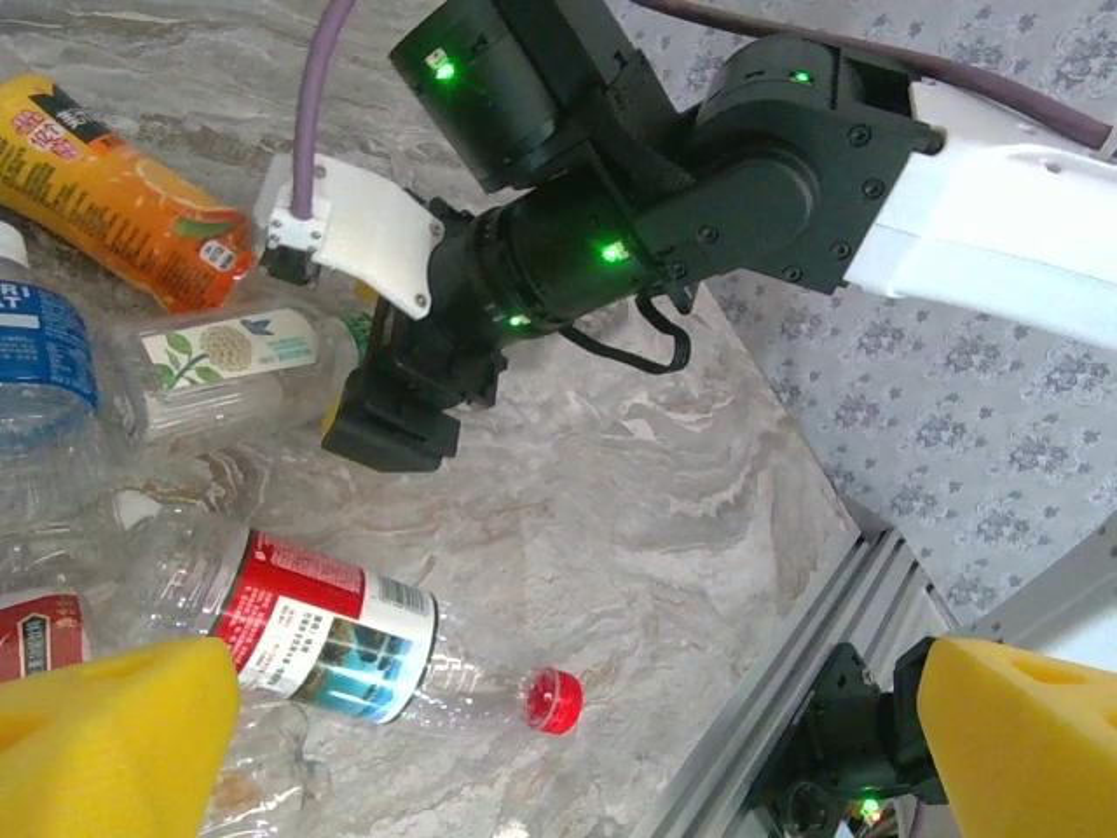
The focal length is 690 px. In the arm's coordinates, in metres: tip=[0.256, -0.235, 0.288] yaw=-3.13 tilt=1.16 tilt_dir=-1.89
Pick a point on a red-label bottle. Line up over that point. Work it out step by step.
Red-label bottle: at (323, 638)
Spot straight below the gripper: (176, 814)
Gap right in the picture ≈ 0.026 m
Gap up in the picture ≈ 0.062 m
Picture right, in the arm's axes = (cos(yaw), sin(yaw)) = (cos(-3.13), sin(-3.13)) = (-1.000, -0.012)
Picture up, in the arm's axes = (-sin(yaw), cos(yaw)) = (0.012, -1.000)
Move = gap right × picture right + gap up × picture up = 0.026 × (-1.000, -0.012) + 0.062 × (0.012, -1.000) = (-0.025, -0.062) m
Target = tip + move = (0.256, -0.235) + (-0.025, -0.062) = (0.231, -0.297) m
Distance to move = √((-0.025)² + (-0.062)²) = 0.067 m
Lined up already (within 0.02 m)? 0.067 ≥ 0.02, so no
